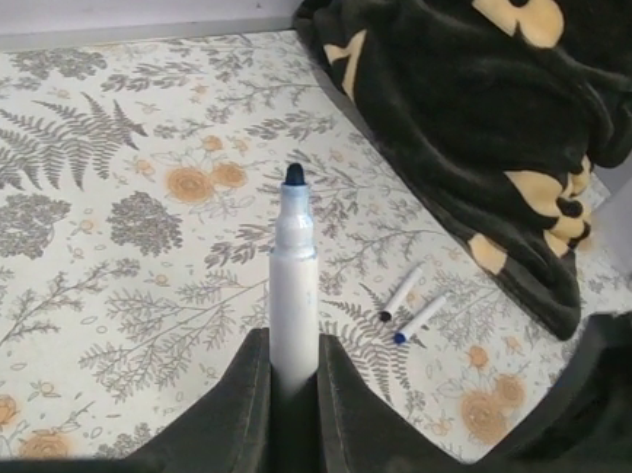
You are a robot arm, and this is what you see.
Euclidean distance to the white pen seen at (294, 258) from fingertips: 5 centimeters
